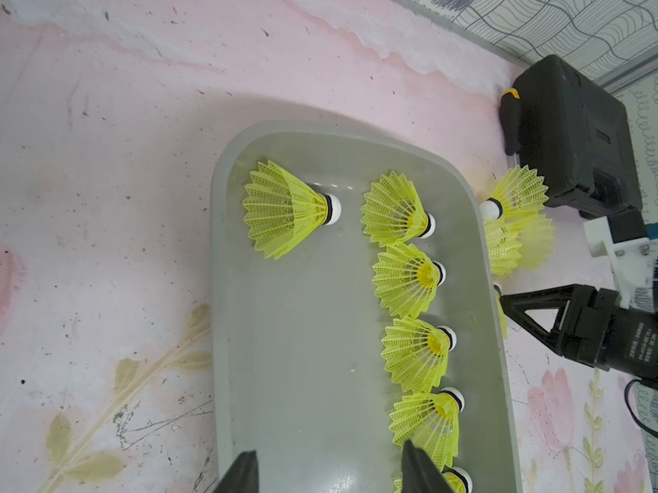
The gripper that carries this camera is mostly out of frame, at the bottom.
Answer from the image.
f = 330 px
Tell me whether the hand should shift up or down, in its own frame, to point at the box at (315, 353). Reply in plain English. In the gripper frame, pointing straight at the box at (315, 353) requires the gripper to move down.
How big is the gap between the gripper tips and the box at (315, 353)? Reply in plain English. The Euclidean distance from the gripper fingertips to the box at (315, 353) is 7.3 in.
